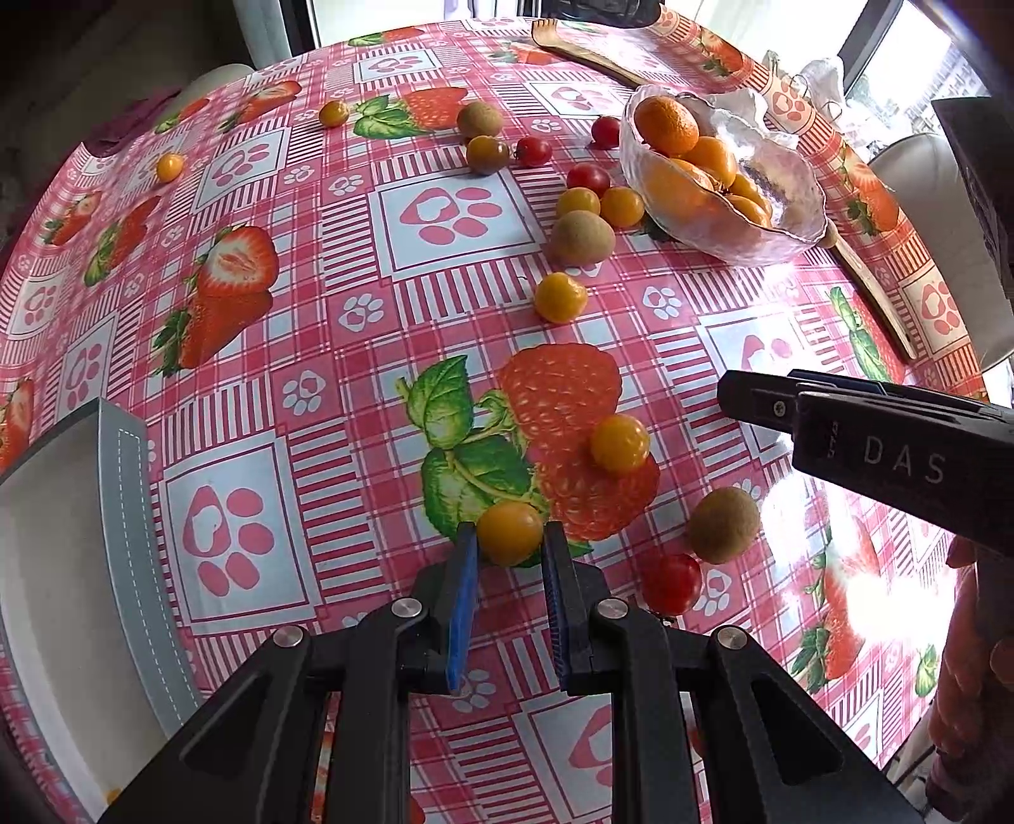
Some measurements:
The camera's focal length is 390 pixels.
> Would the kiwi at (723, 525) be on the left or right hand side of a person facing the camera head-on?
left
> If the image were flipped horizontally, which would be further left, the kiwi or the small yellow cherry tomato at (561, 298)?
the kiwi
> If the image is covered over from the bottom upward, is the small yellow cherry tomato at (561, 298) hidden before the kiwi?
no
